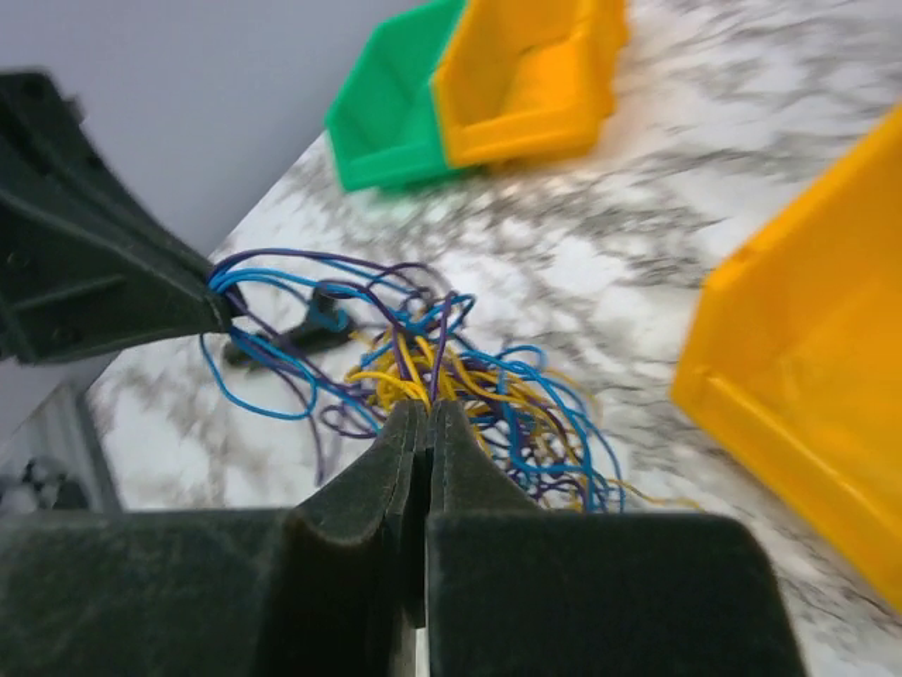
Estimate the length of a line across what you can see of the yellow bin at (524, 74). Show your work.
Actual span ≈ 13.2 cm
Opposite edges: (433, 83), (610, 83)
Span in pixels = 610 - 433 = 177 px
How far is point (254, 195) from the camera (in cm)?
71.2
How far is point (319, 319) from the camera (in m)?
0.426
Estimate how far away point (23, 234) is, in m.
0.190
